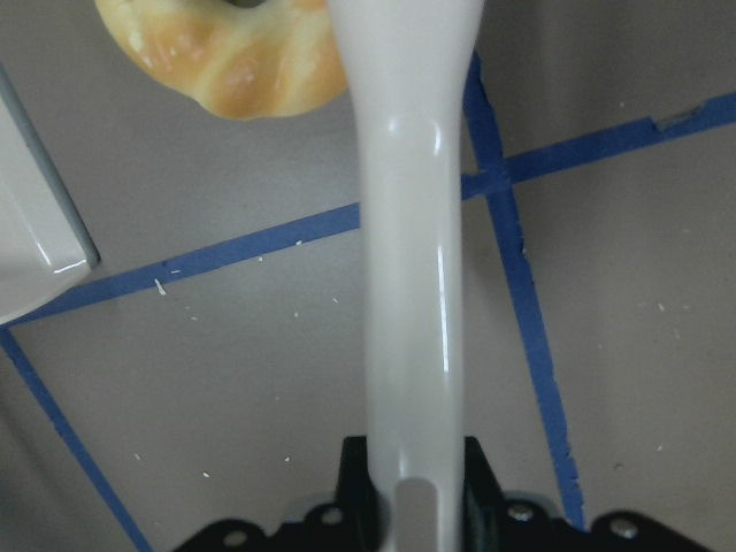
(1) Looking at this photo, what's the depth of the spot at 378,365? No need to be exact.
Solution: Approximately 0.12 meters.
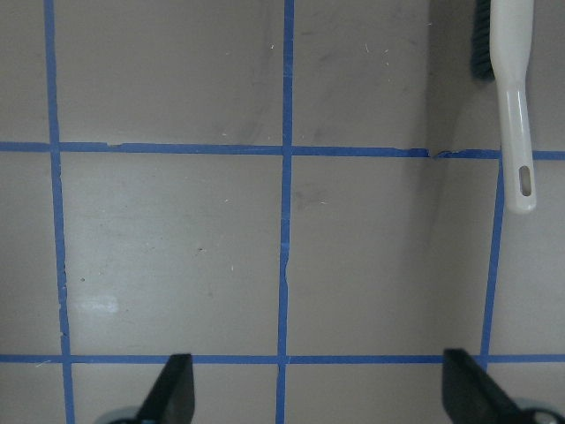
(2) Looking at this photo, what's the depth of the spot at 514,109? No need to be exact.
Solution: Approximately 0.38 meters.
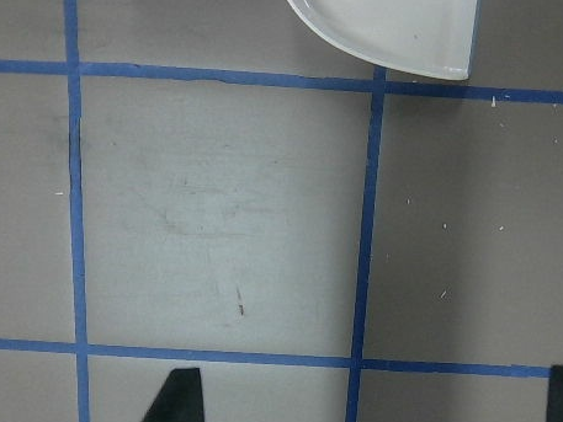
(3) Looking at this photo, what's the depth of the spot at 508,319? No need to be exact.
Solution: Approximately 0.48 meters.
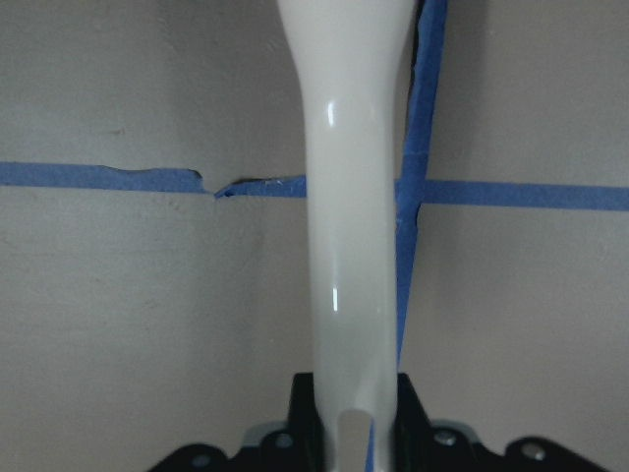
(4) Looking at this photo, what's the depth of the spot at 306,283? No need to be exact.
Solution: Approximately 0.20 meters.
